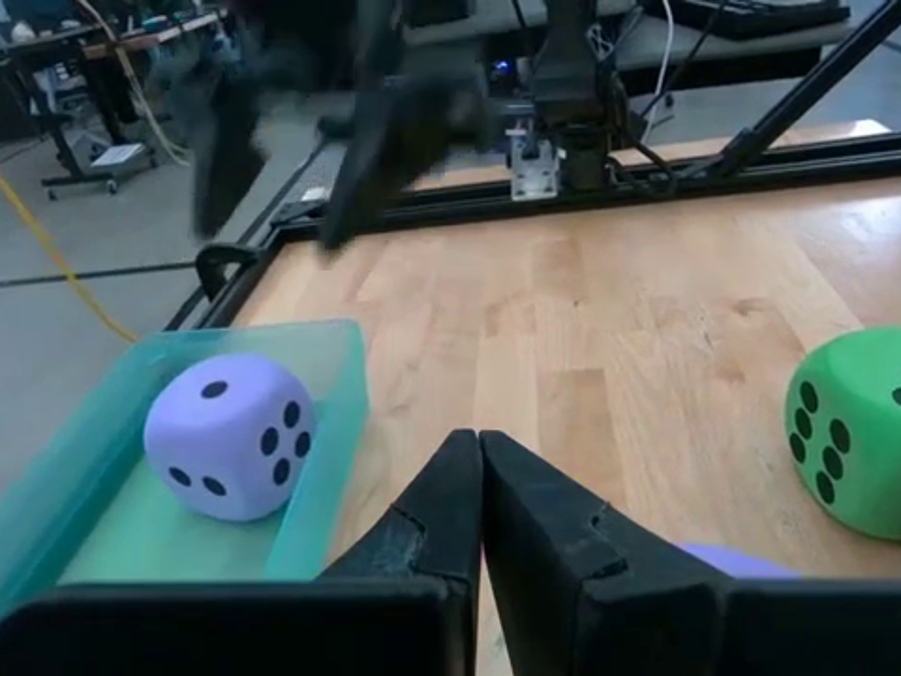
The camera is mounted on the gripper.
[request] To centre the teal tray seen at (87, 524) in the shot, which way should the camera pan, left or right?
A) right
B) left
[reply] B
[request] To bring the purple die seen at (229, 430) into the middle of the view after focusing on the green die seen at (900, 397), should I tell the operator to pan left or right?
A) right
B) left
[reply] B
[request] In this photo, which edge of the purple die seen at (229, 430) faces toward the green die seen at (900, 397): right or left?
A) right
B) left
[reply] A
